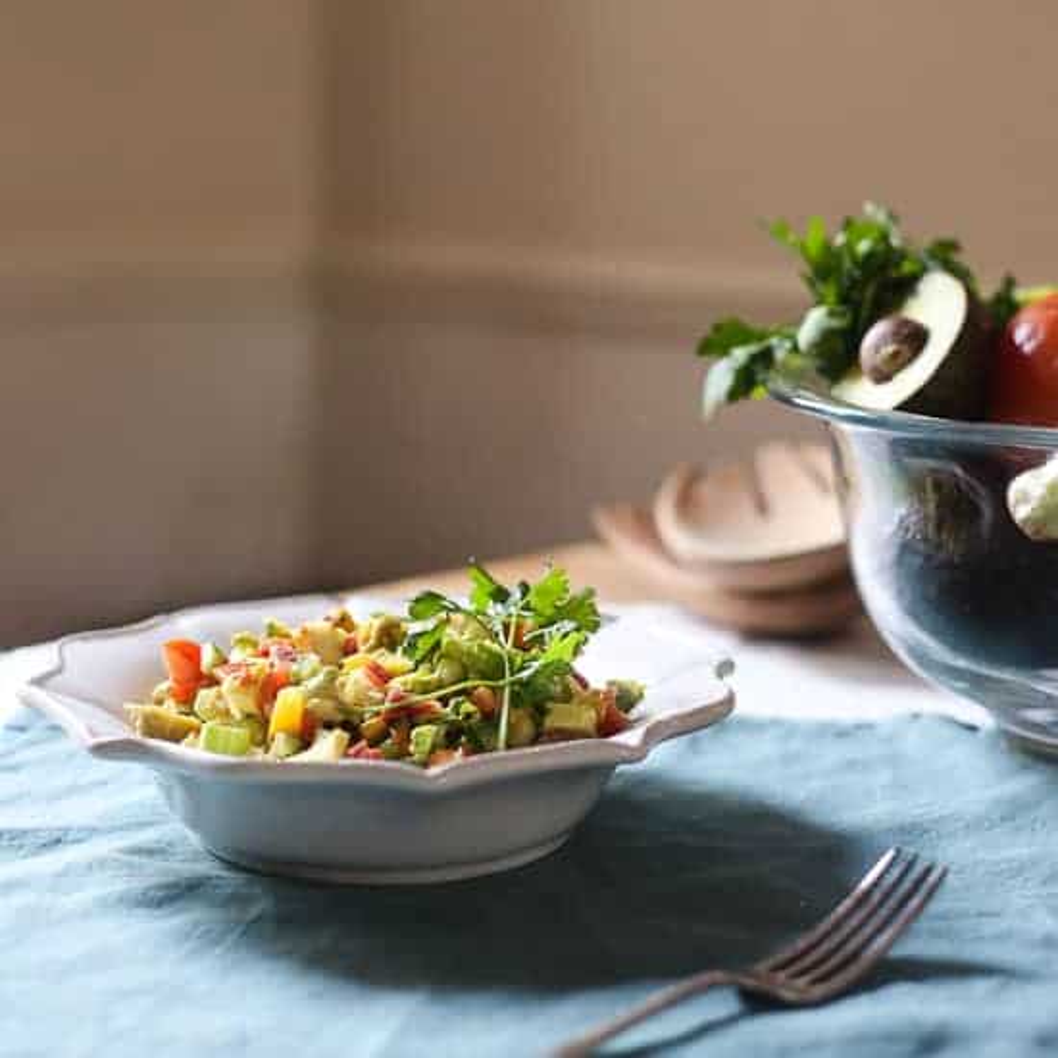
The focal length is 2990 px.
Prompt: Tell me how far into the scene the diced red tomato at pixel (183, 668) sits, measured from the camera. Report lengths in millimetres. Roughly is fine. Tell me briefly.
Response: Its depth is about 989mm.

Prompt: Distance, the spot at pixel (953, 649) to the white ceramic bowl at pixel (372, 793)? Report lengths in millimetres. Roughly is fine. Tell me briefly.
Response: Around 262mm, point to point.

Prompt: Does the white ceramic bowl at pixel (372, 793) lie beyond 2000mm of the camera? (Y/N)
Response: N

Prompt: From this vantage point, how far off is the scalloped bowl rim at pixel (358, 772)? Report lengths in millimetres. Roughly is fine. Tell me briefly.
Response: That's 884mm.

Prompt: How far is the spot at pixel (935, 903) from where the picture was taken? Report lengths in millimetres. Roughly is fine. Tell me briefly.
Response: That's 931mm.

Prompt: Range to the spot at pixel (737, 343)? Report lengths in millimetres. Roughly is fine. Tell me briefly.
Response: About 1158mm from the camera.

